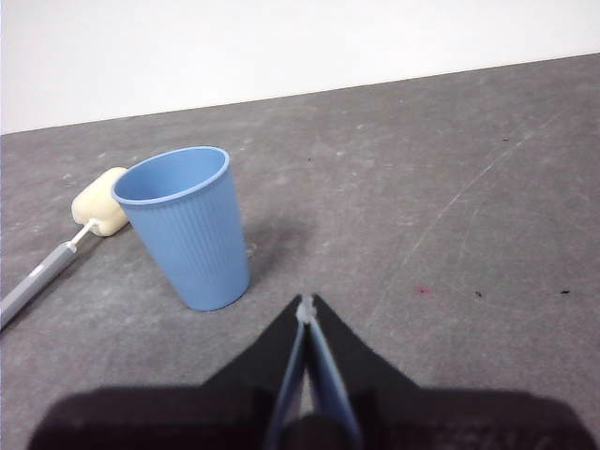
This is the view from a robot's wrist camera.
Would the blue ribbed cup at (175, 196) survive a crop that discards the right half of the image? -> Yes.
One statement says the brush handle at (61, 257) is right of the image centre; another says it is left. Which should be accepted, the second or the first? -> The second.
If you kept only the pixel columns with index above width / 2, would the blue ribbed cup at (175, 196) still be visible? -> No.
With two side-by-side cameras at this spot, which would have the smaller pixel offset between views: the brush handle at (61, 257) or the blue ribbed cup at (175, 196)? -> The brush handle.
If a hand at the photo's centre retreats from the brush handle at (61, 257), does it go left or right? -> Right.
